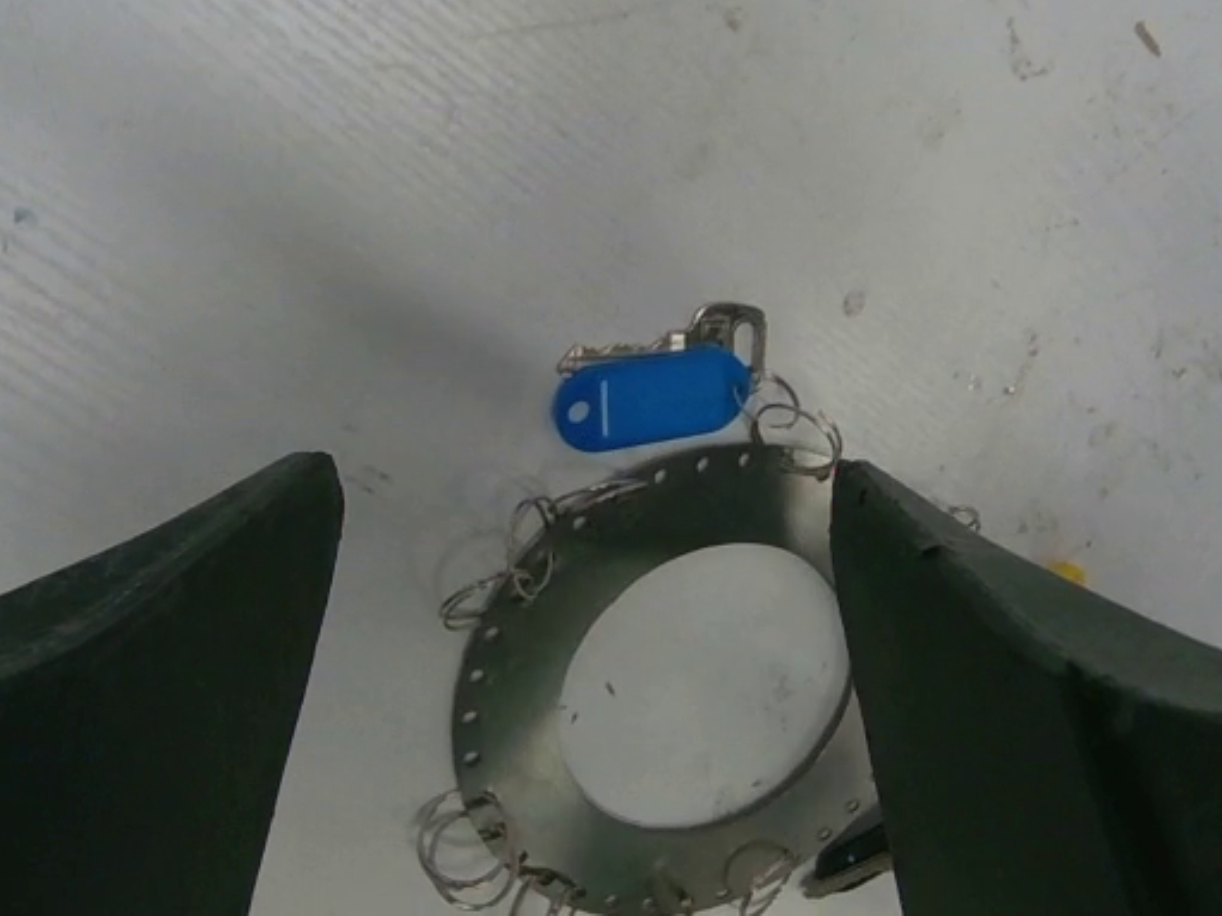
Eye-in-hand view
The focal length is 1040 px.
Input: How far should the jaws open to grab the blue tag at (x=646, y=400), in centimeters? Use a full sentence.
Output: The physical width of the blue tag at (x=646, y=400) comes out to 2.1 cm.
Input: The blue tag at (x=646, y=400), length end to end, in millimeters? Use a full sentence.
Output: At full length, the blue tag at (x=646, y=400) measures close to 50 mm.
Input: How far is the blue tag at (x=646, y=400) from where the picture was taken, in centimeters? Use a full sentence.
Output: The camera sees the blue tag at (x=646, y=400) at a depth of 24.7 cm.
